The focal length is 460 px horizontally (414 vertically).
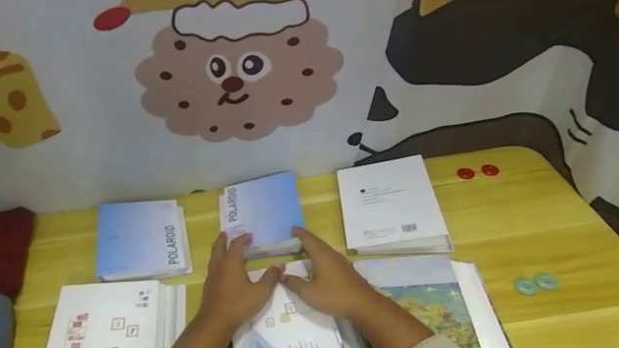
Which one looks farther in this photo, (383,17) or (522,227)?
(522,227)

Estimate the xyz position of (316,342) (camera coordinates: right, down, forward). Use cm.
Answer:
(0.8, 22.0, 53.4)

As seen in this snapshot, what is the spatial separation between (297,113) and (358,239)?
0.22 metres

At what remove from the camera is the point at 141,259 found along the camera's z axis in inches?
24.55

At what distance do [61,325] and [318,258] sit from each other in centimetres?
33.2

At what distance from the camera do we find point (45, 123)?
0.59 metres

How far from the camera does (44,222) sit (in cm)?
74.3

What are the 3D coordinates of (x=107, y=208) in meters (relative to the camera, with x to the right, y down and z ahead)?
(-0.313, 0.059, 0.690)

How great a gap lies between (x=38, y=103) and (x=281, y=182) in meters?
0.36

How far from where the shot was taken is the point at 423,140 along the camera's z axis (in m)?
0.82

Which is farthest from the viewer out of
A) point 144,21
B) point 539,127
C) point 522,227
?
point 539,127

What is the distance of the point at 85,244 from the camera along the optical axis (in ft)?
2.29

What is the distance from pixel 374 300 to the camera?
0.52 meters

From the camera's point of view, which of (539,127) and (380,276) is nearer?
(380,276)

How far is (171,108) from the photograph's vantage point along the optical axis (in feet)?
2.02

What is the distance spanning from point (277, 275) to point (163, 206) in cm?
24.4

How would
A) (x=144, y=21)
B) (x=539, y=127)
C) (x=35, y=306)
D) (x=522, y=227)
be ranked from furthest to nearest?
(x=539, y=127)
(x=522, y=227)
(x=35, y=306)
(x=144, y=21)

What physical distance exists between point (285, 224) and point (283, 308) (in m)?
0.14

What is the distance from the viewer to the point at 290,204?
27.42 inches

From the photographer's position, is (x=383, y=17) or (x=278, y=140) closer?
(x=383, y=17)

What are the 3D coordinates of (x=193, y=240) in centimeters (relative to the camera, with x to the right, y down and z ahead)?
(-18.0, 11.4, 69.6)

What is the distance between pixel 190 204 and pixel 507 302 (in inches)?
19.60

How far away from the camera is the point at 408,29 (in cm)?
62.0
